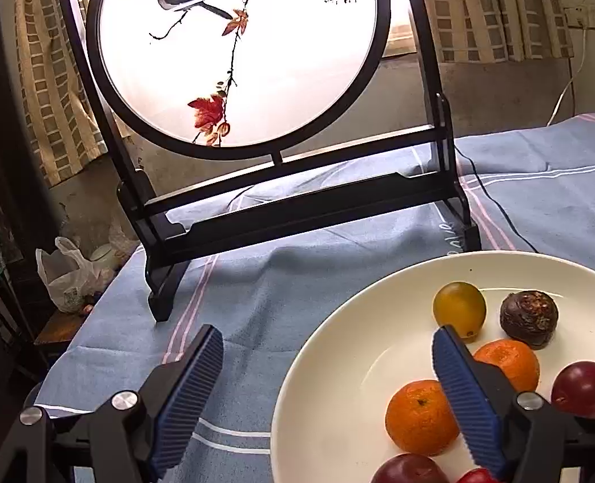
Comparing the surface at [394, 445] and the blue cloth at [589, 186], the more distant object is the blue cloth at [589, 186].
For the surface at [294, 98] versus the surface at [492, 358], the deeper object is the surface at [294, 98].
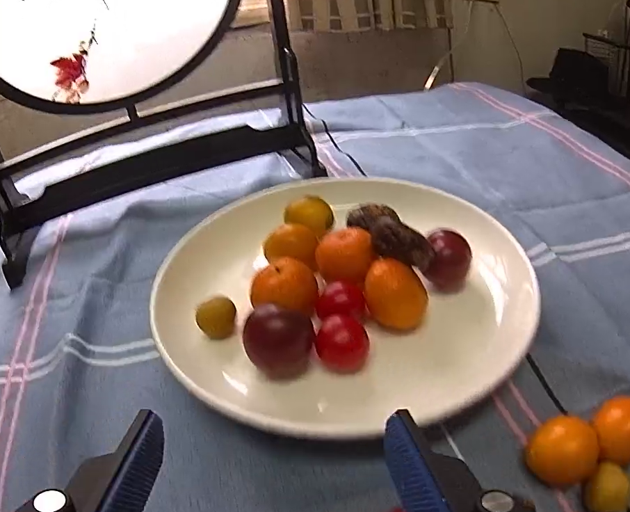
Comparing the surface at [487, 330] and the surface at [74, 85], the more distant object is the surface at [74, 85].
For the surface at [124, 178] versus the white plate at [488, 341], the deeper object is the surface at [124, 178].
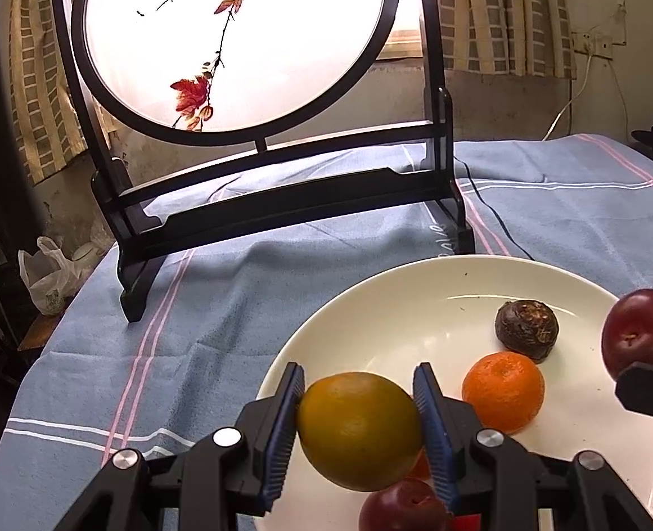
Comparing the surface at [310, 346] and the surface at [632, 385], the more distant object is the surface at [310, 346].
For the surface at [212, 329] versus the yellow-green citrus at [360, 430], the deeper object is the surface at [212, 329].
